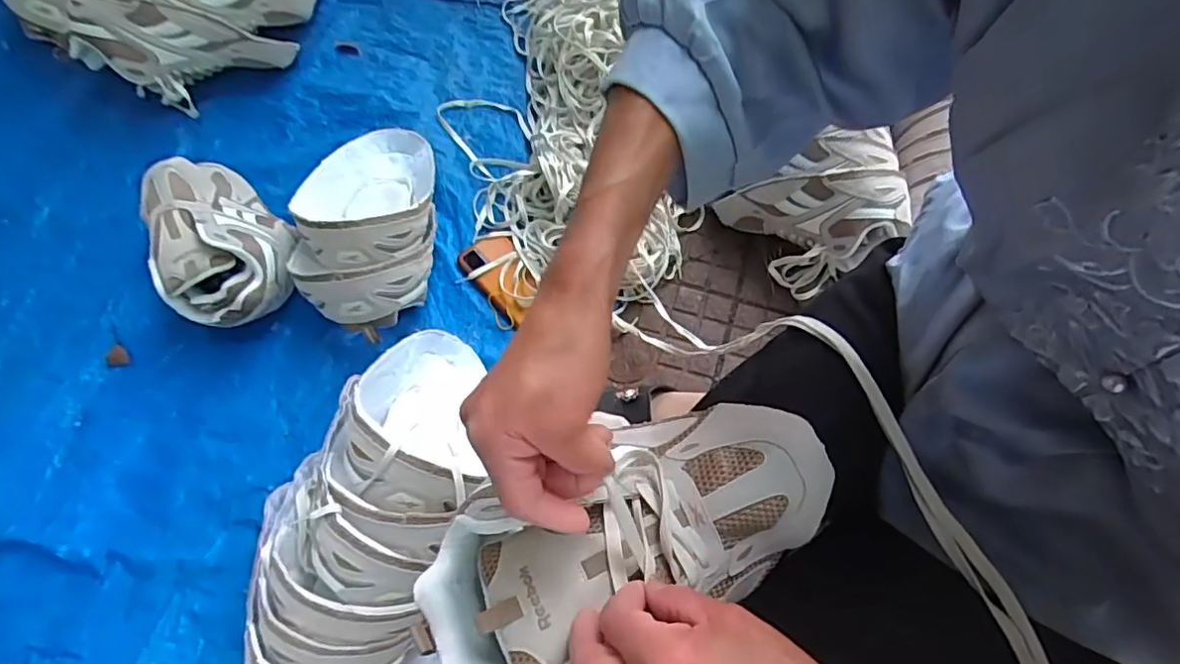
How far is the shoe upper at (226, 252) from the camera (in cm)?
74.3
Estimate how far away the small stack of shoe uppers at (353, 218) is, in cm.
75.7
